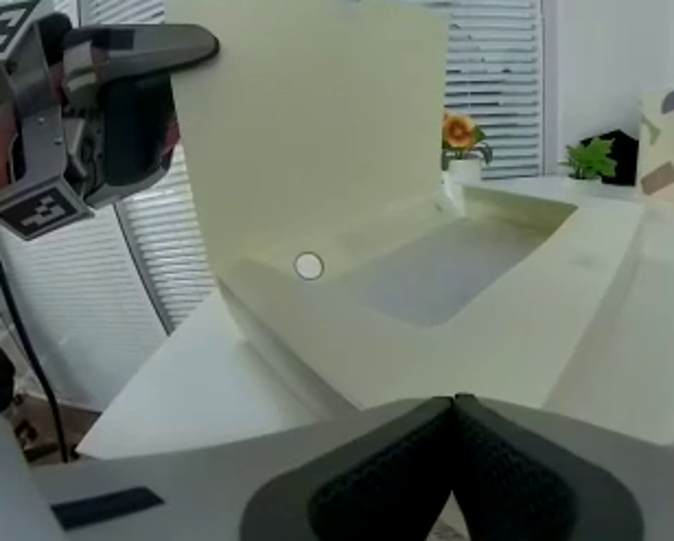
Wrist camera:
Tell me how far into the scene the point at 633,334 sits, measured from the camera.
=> It's 17.2 centimetres away.
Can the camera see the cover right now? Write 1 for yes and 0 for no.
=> 1
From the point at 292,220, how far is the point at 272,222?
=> It's about 1.8 centimetres.
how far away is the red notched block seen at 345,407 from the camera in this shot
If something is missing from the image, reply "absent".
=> absent
